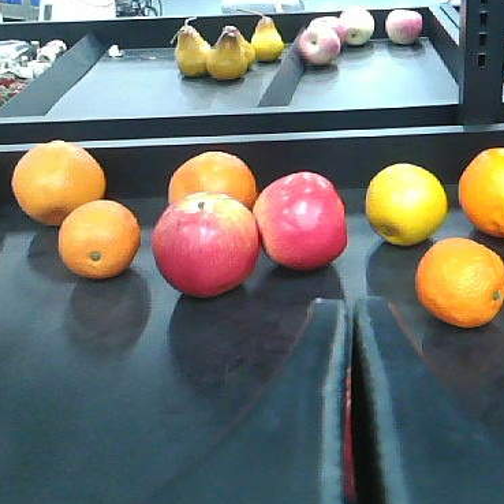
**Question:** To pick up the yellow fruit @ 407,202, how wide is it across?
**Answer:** Maybe 8.2 cm.

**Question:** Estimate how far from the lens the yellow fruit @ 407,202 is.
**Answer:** It's about 66.6 cm away.

